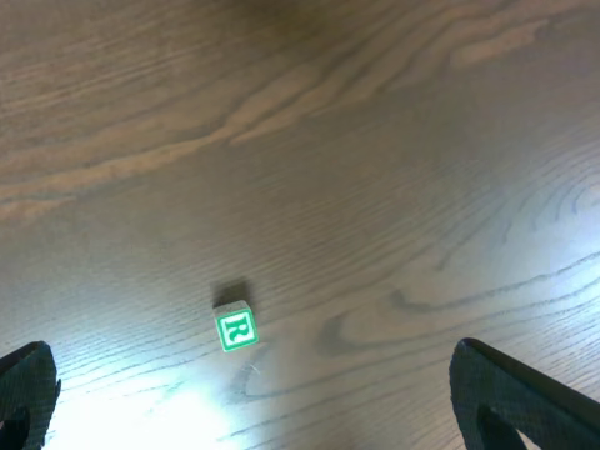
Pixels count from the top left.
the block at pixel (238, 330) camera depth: 13 inches
